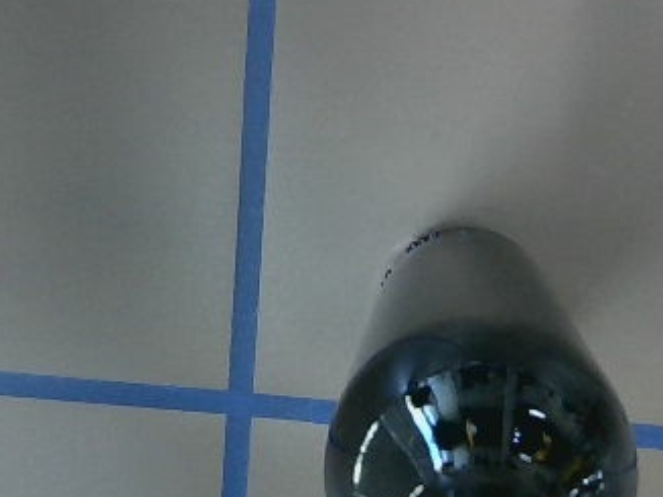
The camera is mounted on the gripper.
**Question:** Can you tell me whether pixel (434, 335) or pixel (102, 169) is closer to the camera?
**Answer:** Pixel (434, 335)

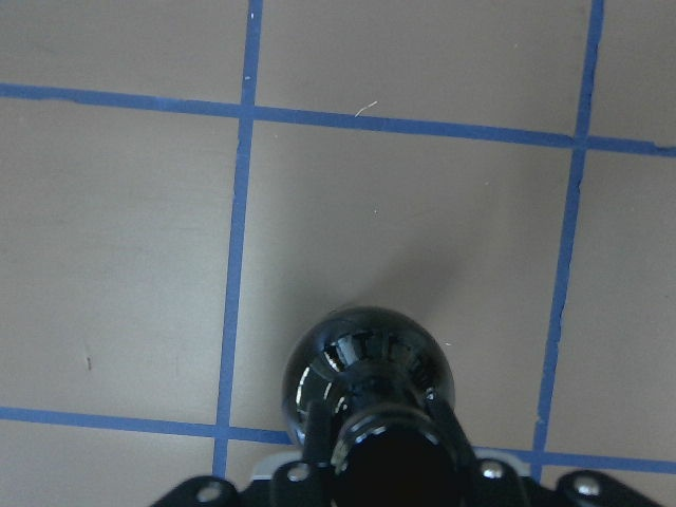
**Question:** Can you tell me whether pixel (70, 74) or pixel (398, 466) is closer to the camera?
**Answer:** Pixel (398, 466)

